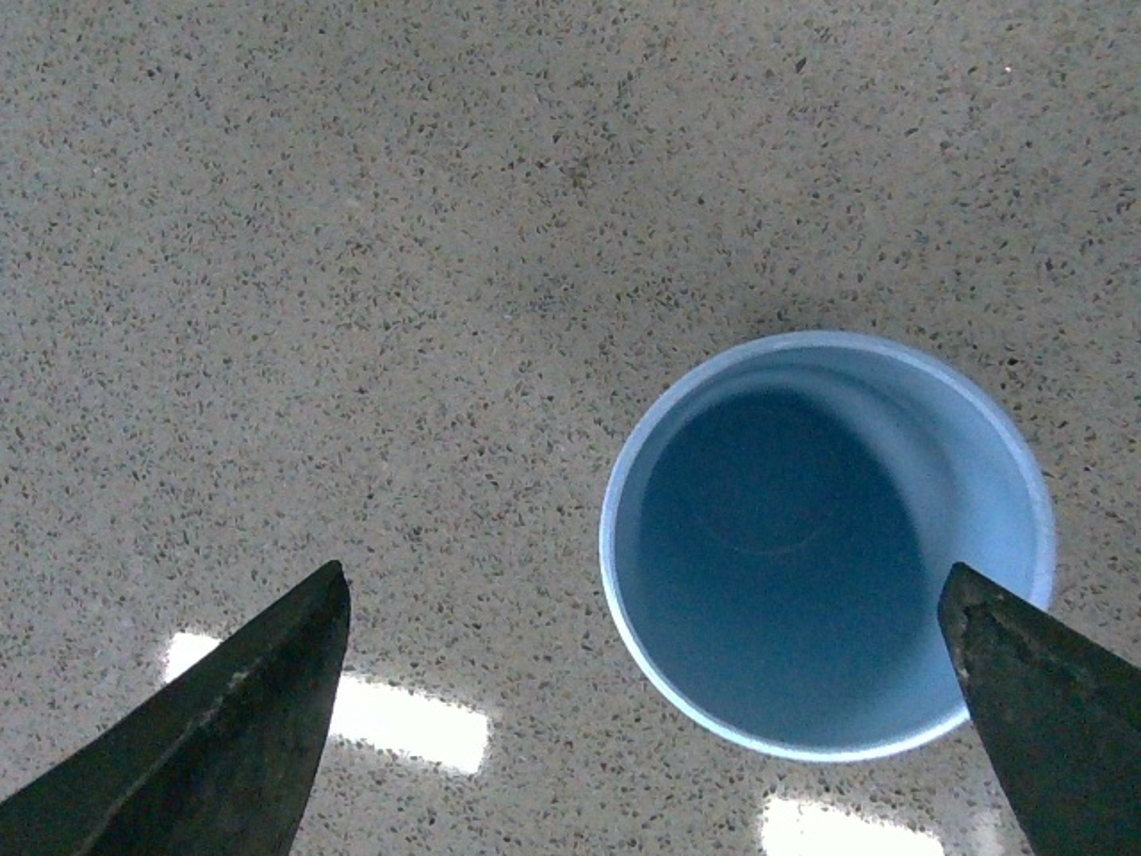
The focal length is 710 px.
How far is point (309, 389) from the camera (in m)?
0.25
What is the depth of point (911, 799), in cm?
22.0
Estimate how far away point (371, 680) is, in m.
0.25
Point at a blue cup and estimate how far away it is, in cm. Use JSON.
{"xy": [797, 498], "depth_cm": 22.3}
